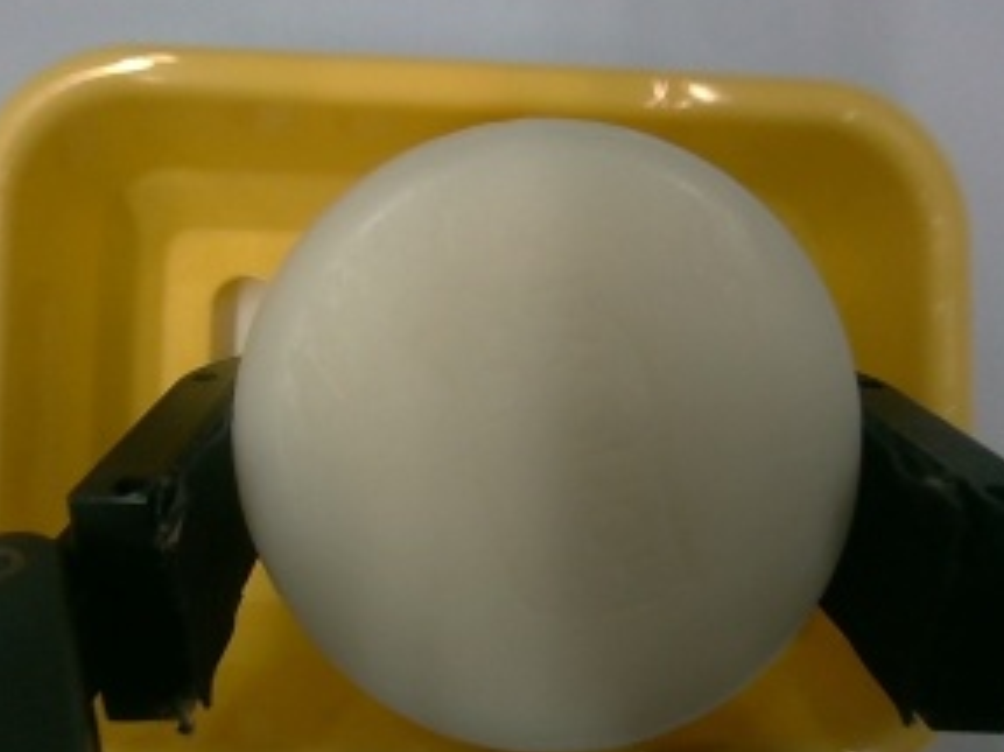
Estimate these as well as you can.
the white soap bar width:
5.7 cm.
